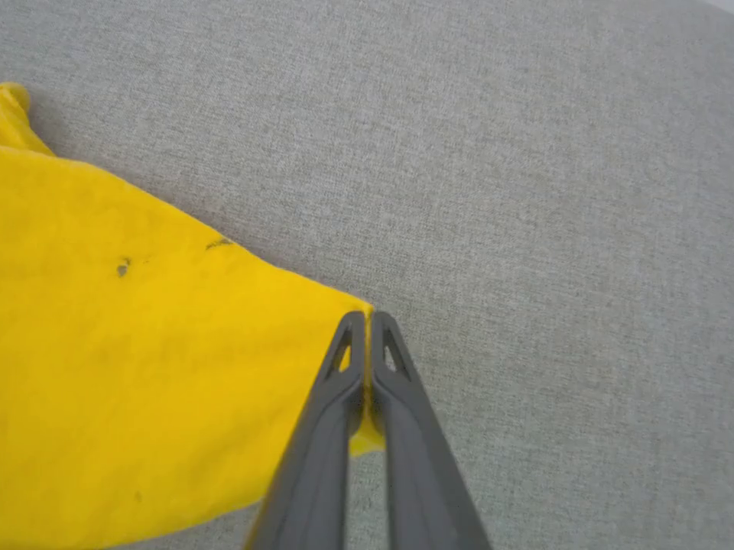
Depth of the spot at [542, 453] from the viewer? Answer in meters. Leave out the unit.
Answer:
0.142
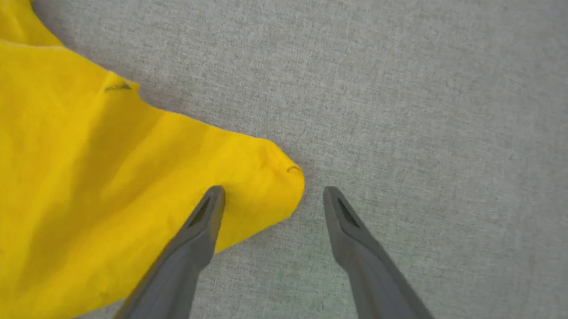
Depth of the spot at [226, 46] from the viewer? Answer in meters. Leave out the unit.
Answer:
0.128
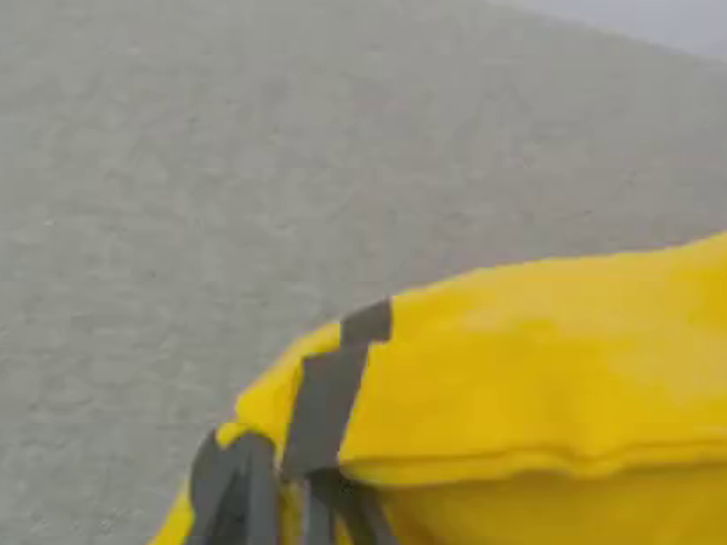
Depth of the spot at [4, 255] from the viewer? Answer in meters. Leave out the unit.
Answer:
0.200
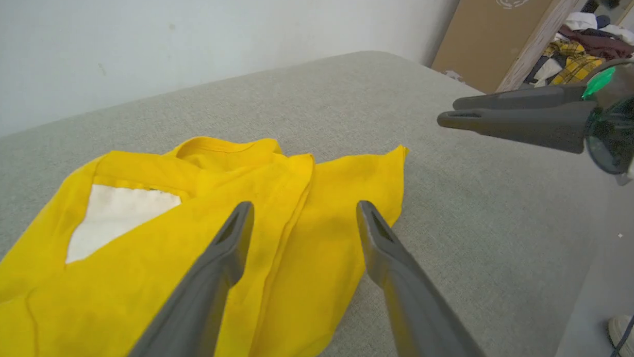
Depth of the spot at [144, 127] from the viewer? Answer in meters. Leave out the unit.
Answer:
0.264
